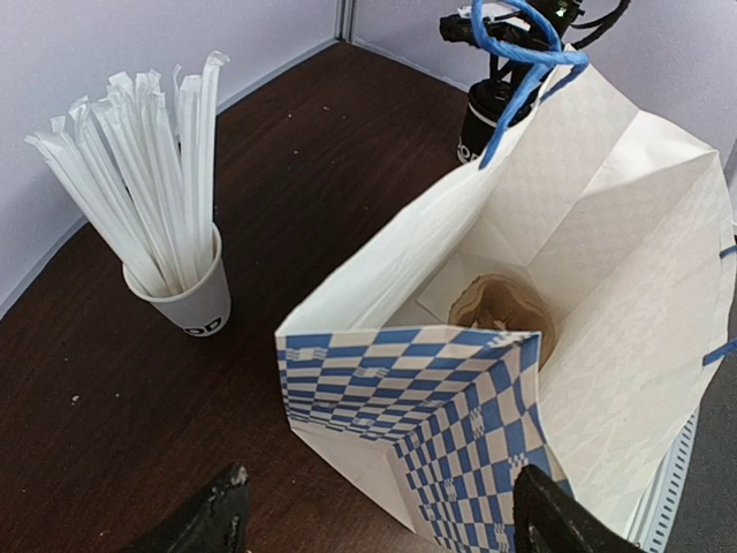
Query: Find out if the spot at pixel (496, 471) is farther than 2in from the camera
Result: yes
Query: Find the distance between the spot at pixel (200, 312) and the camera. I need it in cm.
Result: 31.0cm
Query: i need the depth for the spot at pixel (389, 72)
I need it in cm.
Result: 63.4cm
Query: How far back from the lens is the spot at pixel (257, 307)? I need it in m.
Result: 0.390m
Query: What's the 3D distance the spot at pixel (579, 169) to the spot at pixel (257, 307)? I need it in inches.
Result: 12.9in
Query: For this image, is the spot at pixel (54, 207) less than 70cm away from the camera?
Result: yes
